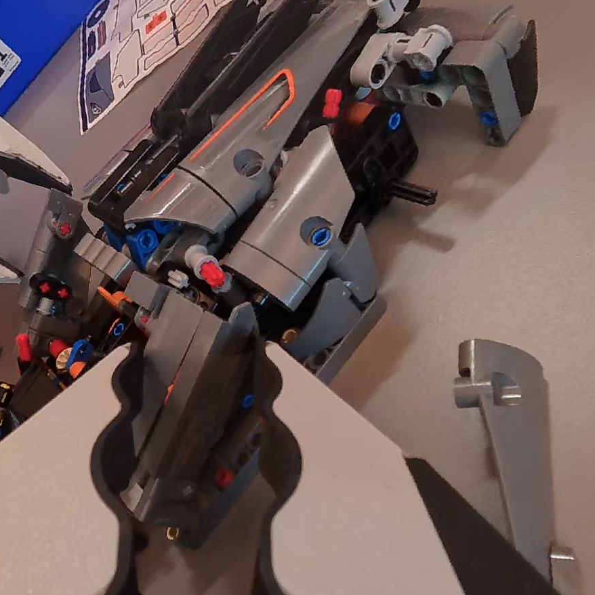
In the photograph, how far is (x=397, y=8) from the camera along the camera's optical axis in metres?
0.183

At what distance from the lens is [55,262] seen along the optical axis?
7.74 inches

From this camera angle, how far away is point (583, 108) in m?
0.189

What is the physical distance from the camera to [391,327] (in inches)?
7.02

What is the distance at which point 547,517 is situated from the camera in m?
0.128

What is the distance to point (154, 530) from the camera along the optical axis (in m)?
0.177

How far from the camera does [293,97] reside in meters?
0.168

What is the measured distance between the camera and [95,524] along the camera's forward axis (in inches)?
2.79

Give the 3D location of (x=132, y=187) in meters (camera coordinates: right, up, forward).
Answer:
(-0.052, 0.032, 0.168)

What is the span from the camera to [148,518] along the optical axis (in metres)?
0.141
